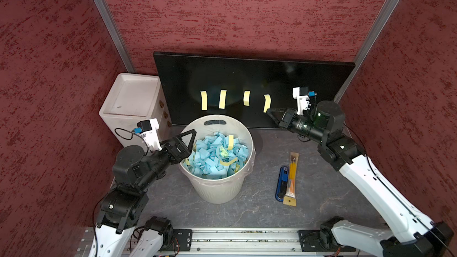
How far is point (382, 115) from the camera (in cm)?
89.8
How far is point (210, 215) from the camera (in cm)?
81.3
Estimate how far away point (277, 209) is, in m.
0.83
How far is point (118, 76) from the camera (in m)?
0.94
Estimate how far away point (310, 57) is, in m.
1.05
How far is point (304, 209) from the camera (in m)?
0.83
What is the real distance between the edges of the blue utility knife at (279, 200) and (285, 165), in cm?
15.0
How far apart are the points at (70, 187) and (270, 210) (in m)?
0.75
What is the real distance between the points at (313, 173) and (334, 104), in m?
0.52
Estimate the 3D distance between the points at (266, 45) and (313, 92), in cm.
47.4
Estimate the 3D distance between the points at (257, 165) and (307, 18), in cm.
70.5
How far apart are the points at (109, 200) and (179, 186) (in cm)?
47.1
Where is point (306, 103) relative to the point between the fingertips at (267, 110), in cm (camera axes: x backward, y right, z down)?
5.5, 11.0, -2.1
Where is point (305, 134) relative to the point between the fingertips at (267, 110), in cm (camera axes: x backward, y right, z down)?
9.2, 9.4, 7.0
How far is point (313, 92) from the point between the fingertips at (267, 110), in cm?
15.3
